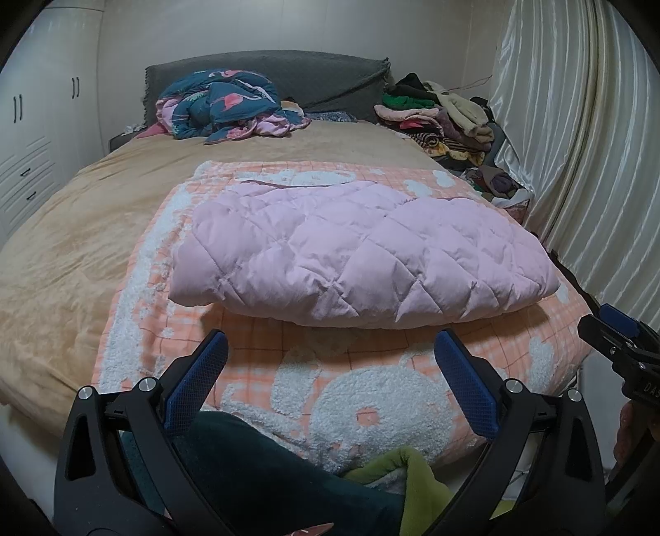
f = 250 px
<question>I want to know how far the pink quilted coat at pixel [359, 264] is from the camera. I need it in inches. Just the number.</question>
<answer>10.2</answer>
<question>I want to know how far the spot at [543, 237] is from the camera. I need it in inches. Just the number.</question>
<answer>51.8</answer>
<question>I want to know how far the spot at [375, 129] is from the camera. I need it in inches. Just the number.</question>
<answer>65.5</answer>
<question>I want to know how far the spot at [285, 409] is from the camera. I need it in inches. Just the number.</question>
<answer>9.4</answer>
